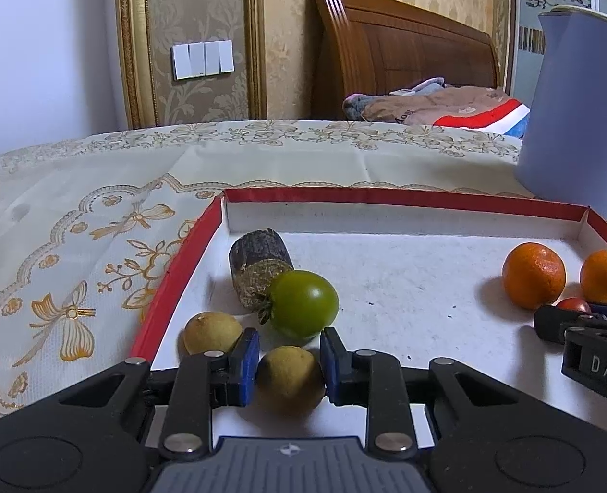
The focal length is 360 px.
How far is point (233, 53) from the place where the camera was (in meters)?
0.86

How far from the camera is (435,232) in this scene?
0.26m

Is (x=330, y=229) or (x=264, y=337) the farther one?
(x=330, y=229)

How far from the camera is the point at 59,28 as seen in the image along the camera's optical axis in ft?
1.91

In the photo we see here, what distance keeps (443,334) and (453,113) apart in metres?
1.12

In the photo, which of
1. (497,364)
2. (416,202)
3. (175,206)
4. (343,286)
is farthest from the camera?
(175,206)

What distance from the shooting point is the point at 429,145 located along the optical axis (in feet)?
1.55

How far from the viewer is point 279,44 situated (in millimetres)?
993

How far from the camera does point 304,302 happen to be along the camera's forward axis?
165mm

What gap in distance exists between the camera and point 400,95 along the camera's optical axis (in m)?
1.15

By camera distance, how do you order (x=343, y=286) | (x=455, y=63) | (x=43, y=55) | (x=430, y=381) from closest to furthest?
(x=430, y=381) → (x=343, y=286) → (x=43, y=55) → (x=455, y=63)

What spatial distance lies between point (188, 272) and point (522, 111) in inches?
76.13

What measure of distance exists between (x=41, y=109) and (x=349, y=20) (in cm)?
98.4

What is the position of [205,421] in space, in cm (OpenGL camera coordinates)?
(-2.0, -3.6, -6.7)

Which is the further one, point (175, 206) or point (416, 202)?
point (175, 206)

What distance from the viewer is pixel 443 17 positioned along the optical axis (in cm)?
148.5

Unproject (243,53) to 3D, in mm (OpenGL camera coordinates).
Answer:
(-163, 537, -885)

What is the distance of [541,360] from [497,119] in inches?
53.12

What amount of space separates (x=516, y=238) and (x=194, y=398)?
0.28 m

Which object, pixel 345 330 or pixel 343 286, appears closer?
pixel 345 330

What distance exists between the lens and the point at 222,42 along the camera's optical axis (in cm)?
82.0

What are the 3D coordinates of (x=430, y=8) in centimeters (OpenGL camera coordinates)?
(67.1, 122.9, -148.1)

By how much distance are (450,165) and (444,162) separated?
11 mm
